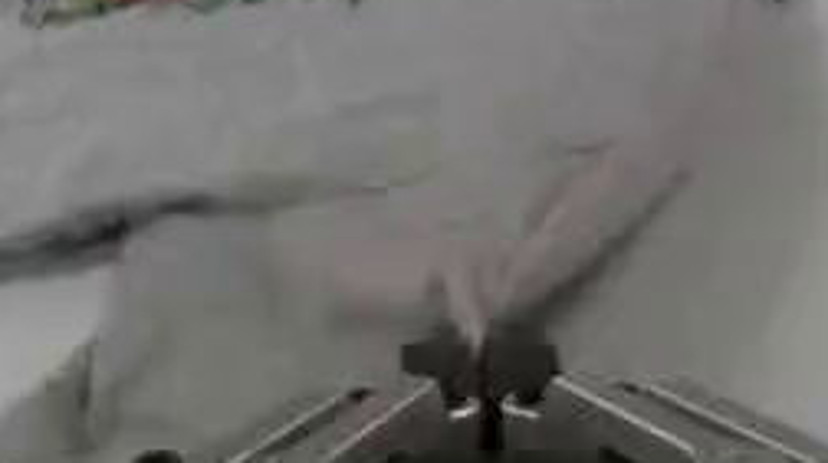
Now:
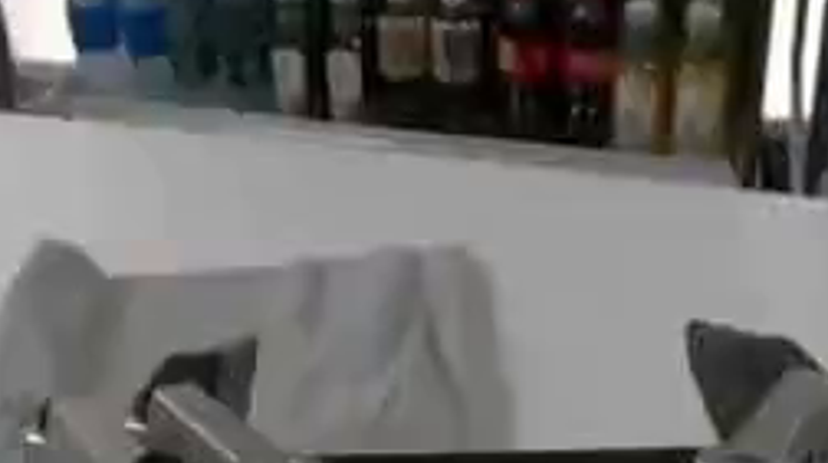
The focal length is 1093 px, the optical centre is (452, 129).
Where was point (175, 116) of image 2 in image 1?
out of view
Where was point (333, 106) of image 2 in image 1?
out of view
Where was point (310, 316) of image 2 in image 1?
out of view
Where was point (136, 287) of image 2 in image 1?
out of view
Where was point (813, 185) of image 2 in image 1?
out of view
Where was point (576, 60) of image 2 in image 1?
out of view
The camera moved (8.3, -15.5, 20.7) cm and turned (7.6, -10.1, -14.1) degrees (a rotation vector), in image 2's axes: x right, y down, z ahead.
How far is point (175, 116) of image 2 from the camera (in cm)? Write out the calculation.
In image 1: out of view, so can't triangulate
Estimated depth ~ 141.4 cm
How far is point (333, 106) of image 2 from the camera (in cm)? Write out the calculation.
In image 1: out of view, so can't triangulate
Estimated depth ~ 137.4 cm
